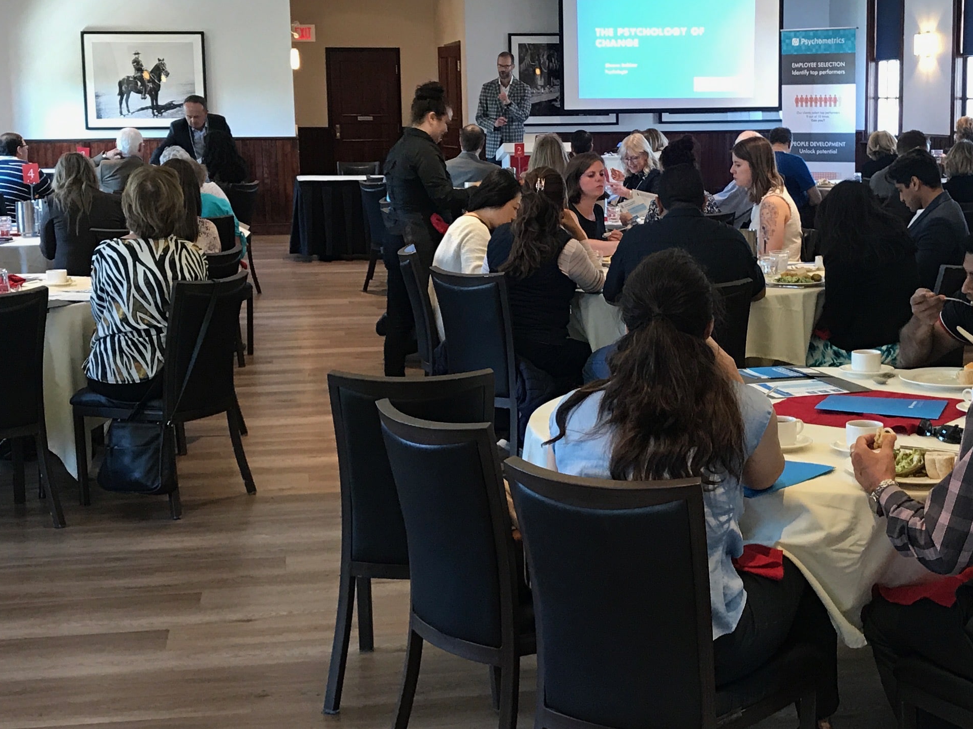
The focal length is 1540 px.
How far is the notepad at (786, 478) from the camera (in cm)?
324.0
